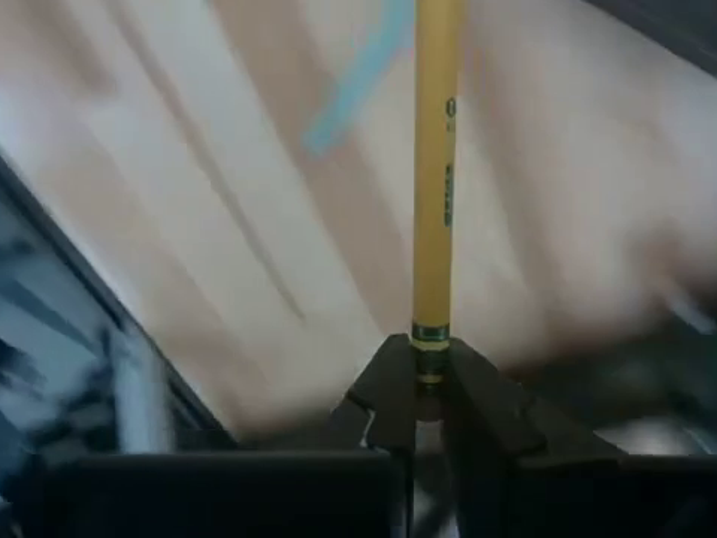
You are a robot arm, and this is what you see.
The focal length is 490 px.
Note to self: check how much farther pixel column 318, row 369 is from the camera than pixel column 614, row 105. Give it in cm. 10.5 cm
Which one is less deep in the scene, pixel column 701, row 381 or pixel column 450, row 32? Pixel column 450, row 32
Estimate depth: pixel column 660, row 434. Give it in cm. 31.2 cm
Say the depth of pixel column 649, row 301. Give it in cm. 28.1 cm
